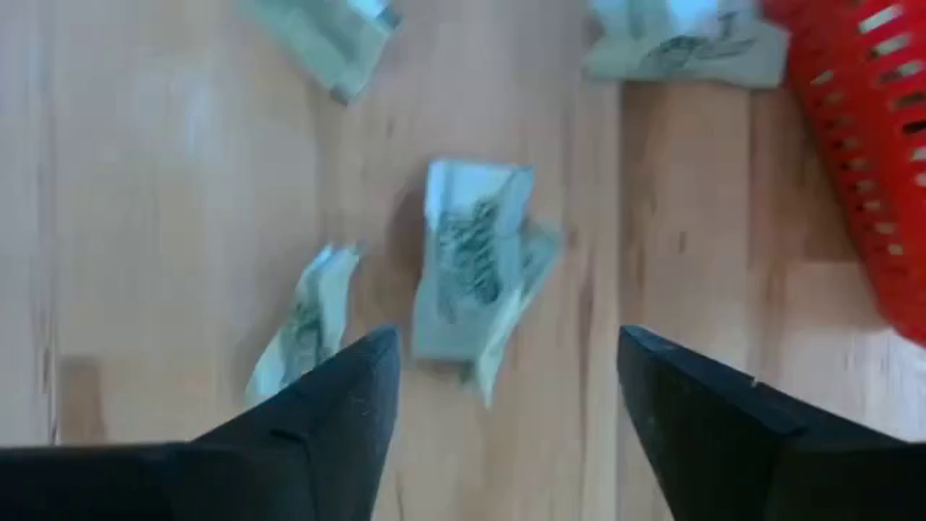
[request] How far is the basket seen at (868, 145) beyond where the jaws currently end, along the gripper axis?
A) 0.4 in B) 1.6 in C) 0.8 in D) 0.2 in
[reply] B)
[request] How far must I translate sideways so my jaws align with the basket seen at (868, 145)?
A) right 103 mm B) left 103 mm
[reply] A)
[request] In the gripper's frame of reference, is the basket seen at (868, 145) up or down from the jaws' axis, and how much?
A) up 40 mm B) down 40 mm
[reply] A)
